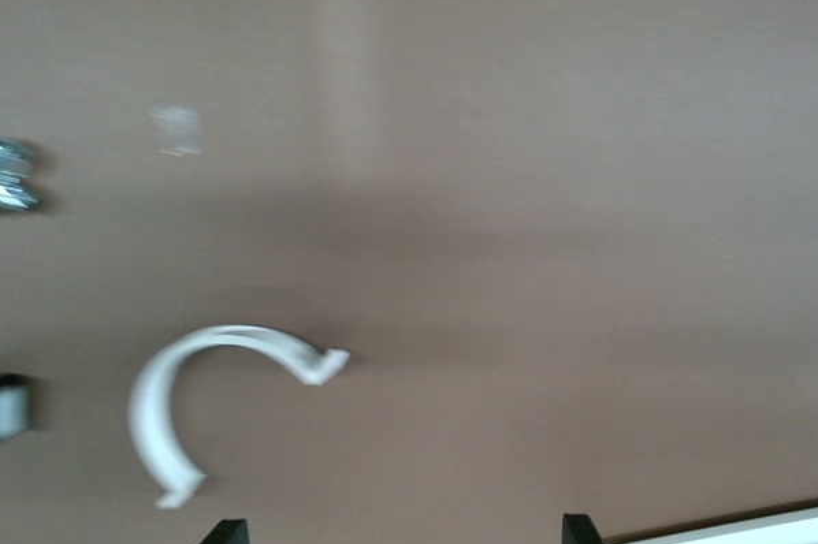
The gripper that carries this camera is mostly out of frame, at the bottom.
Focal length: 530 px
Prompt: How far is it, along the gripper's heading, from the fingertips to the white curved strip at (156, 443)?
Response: 257 mm

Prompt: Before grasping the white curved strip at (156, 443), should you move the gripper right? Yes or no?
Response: no

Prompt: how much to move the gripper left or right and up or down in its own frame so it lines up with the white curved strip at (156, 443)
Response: left by 221 mm; down by 55 mm

